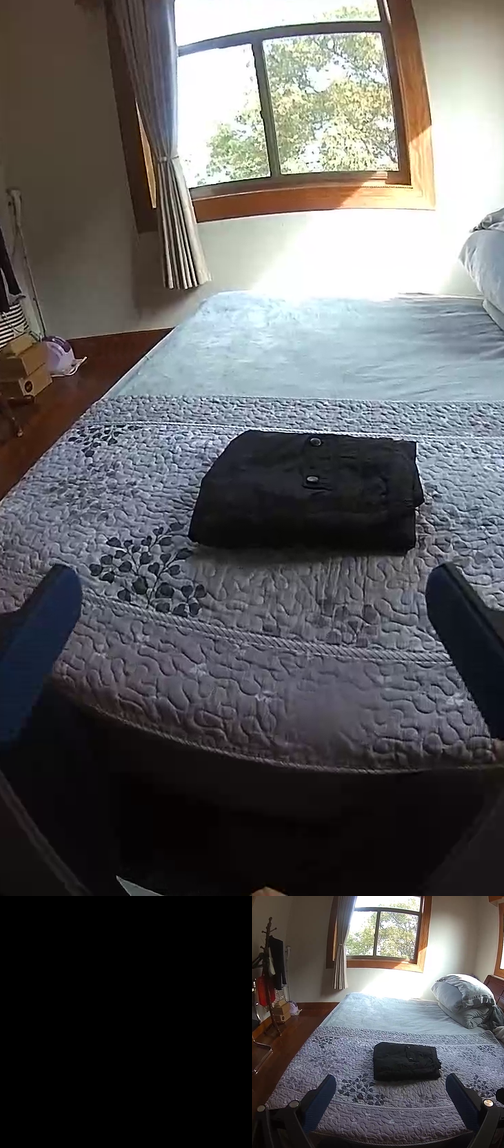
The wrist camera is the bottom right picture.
camera depth of the quilted bedspread at [368, 1107]: 0.45 metres
the point at [352, 1045] depth value: 0.81 metres
est. distance the point at [352, 1045] to the quilted bedspread at [368, 1107]: 0.42 metres
sensor-to-point at [377, 1031] distance: 1.01 metres
est. distance the point at [454, 1096] to the point at [332, 998]: 2.54 metres
